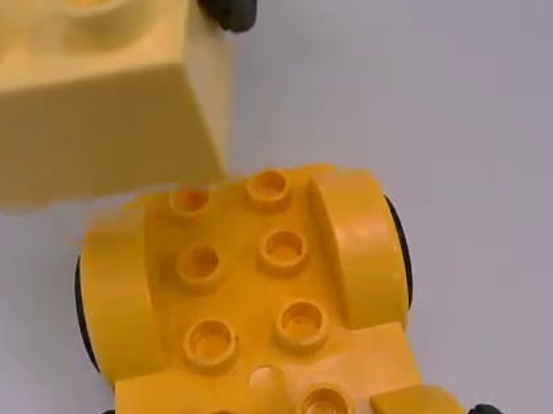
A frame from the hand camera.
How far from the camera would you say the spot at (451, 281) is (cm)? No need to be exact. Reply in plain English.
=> The estimated depth of the spot at (451, 281) from the camera is 12 cm.
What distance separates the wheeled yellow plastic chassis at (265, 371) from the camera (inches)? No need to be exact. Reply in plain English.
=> The camera is separated from the wheeled yellow plastic chassis at (265, 371) by 3 in.
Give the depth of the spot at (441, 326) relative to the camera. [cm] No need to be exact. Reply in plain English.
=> The spot at (441, 326) is at a depth of 11 cm.
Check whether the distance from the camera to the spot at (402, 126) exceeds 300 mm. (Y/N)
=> N
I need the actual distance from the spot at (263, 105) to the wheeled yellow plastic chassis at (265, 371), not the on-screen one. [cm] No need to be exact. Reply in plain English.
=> Measured in 3D, the distance from the spot at (263, 105) to the wheeled yellow plastic chassis at (265, 371) is 10 cm.
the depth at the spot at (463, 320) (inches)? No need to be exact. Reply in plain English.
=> The estimated depth of the spot at (463, 320) from the camera is 4 in.
